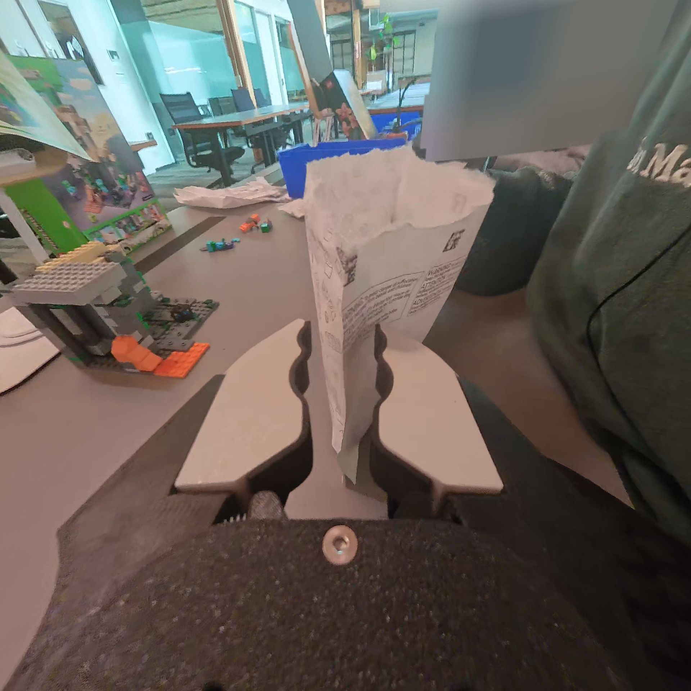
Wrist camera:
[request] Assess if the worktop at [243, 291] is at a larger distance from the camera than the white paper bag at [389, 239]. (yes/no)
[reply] yes
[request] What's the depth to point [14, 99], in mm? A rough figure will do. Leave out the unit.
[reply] 313
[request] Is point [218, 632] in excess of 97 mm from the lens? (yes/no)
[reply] no
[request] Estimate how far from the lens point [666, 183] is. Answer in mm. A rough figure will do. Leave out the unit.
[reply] 163
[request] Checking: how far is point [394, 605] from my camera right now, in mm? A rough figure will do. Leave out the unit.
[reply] 42
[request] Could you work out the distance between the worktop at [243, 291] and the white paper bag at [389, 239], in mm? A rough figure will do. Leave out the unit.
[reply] 342
